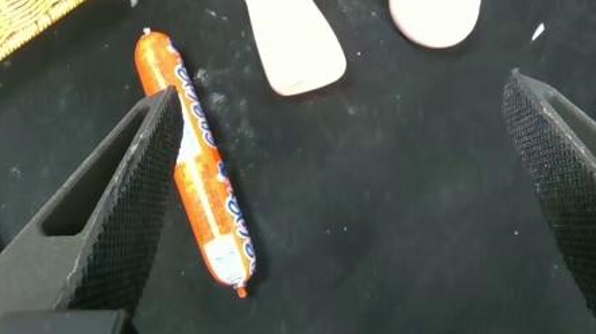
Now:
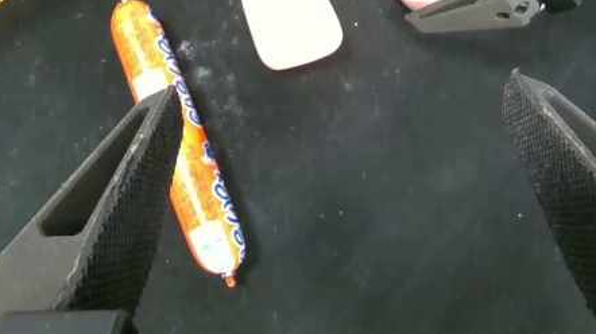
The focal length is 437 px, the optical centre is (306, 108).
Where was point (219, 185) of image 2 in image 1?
[231, 201]
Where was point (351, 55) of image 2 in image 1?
[354, 82]
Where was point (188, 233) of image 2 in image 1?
[202, 246]
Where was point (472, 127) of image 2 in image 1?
[469, 148]
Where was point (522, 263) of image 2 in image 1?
[520, 279]
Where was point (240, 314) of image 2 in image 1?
[251, 324]
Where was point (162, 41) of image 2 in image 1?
[181, 69]
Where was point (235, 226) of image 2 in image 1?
[246, 240]
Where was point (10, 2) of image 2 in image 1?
[45, 34]
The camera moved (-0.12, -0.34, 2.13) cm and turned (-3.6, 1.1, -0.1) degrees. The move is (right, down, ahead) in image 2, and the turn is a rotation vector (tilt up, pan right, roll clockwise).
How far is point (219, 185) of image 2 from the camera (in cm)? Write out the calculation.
Match in image 1: (231, 201)
Lens distortion: small
Corrected for the turn = (231, 201) rotated by (3.6, -1.1, 0.1) degrees = (223, 173)
Disparity in y = 173 − 185 = -12 px
Pixels from centre = 173 − 108 = 65 px
Depth = (focal length × move down − pixels from centre × move ahead) ÷ disparity = (437 × (-0.34) − 65 × 2.13) ÷ (-12) = (-148.58 − 138.45) ÷ (-12) = -287.03 ÷ (-12) = 23.9 cm
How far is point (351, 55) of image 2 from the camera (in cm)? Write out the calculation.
Match in image 1: (354, 82)
Lens distortion: small
Corrected for the turn = (354, 82) rotated by (3.6, -1.1, 0.1) degrees = (346, 54)
Disparity in x = 346 − 351 = -5 px, too small to triangulate
Depth by eye ≈ 29.4 cm
